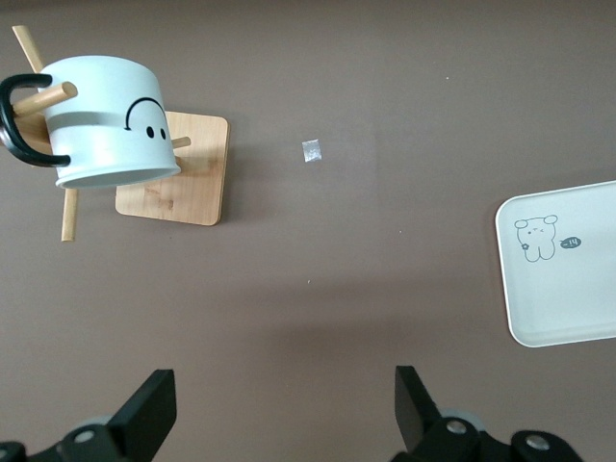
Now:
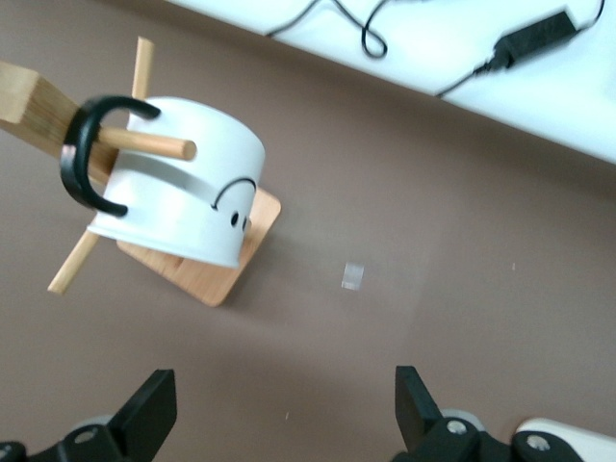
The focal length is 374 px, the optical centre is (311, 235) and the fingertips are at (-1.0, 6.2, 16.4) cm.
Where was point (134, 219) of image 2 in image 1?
[78, 161]
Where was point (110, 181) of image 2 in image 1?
[52, 146]
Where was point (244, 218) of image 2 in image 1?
[160, 129]
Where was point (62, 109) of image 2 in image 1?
out of view
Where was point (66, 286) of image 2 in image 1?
[73, 234]
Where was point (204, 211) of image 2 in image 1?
[122, 134]
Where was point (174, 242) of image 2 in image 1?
[112, 163]
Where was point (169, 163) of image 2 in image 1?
[75, 109]
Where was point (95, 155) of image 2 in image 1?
[25, 130]
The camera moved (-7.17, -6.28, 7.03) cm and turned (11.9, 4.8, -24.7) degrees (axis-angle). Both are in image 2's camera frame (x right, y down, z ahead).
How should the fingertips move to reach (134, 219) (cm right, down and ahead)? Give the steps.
Match in image 1: (78, 161)
Lens distortion: small
With the camera's turn undone = (78, 161) rotated by (-11.9, -4.8, 24.7) degrees = (83, 138)
Disparity in y = 138 - 219 = -81 px
Pixels from centre = 138 - 235 = -97 px
Depth = (focal length * move down - pixels from centre * move ahead) / disparity = (374 * (-6.28) - (-97) * 7.03) / (-81) = (-2348.72 - (-681.91)) / (-81) = -1666.81 / (-81) = 20.6 cm
Right of the camera = (x - centre x) * depth / focal length = (134 - 311) * 20.6 / 374 = -9.7 cm
Down from the camera = (y - centre y) * depth / focal length = (219 - 235) * 20.6 / 374 = -0.9 cm
Offset = (right, down, depth) - fingertips = (-9.7, -0.9, 20.6) - (-1.0, 6.2, 16.4) = (-8.7, -7.1, 4.2) cm
Between the fingers? no
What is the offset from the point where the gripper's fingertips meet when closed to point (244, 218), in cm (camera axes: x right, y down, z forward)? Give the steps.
Match in image 1: (160, 129)
Lens distortion: small
With the camera's turn undone = (160, 129) rotated by (-11.9, -4.8, 24.7) degrees = (174, 147)
Disparity in y = 147 - 218 = -71 px
Pixels from centre = 147 - 235 = -88 px
Depth = (focal length * move down - pixels from centre * move ahead) / disparity = (374 * (-6.28) - (-88) * 7.03) / (-71) = (-2348.72 - (-618.64)) / (-71) = -1730.08 / (-71) = 24.4 cm
Right of the camera = (x - centre x) * depth / focal length = (244 - 311) * 24.4 / 374 = -4.4 cm
Down from the camera = (y - centre y) * depth / focal length = (218 - 235) * 24.4 / 374 = -1.1 cm
Offset = (right, down, depth) - fingertips = (-4.4, -1.1, 24.4) - (-1.0, 6.2, 16.4) = (-3.4, -7.3, 8.0) cm
Between the fingers? no
